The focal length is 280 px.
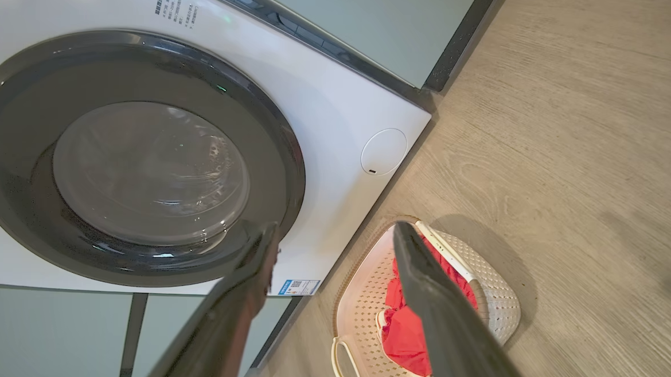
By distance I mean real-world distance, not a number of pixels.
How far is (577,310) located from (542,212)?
13.7 cm

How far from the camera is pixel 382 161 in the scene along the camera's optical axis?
62.3 centimetres

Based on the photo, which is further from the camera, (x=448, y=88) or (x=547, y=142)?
(x=448, y=88)

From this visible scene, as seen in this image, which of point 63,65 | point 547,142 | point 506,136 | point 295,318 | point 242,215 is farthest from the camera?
point 295,318

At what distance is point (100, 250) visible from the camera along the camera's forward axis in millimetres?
507

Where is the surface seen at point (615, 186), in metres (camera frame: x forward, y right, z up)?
(0.353, 0.357, 0.002)

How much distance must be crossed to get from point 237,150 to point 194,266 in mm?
287

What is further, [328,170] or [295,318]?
[295,318]

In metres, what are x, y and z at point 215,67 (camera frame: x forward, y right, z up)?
(0.375, -0.161, 0.163)

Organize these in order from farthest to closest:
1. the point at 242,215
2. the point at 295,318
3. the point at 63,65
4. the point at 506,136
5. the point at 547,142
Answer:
the point at 295,318 → the point at 242,215 → the point at 506,136 → the point at 547,142 → the point at 63,65

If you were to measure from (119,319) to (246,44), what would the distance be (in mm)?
687

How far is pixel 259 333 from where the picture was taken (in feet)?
2.934

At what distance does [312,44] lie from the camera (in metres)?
0.452

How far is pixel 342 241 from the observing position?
2.437 ft

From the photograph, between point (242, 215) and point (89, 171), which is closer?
point (89, 171)

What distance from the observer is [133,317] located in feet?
2.162

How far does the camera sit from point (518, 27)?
508 mm

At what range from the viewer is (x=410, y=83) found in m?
0.551

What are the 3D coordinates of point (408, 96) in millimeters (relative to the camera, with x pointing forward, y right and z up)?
(577, 148, 188)

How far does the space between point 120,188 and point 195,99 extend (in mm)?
237

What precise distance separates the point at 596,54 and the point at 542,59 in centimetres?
7.8

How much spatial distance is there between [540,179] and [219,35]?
51.8 cm

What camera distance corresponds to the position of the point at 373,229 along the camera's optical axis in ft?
2.382
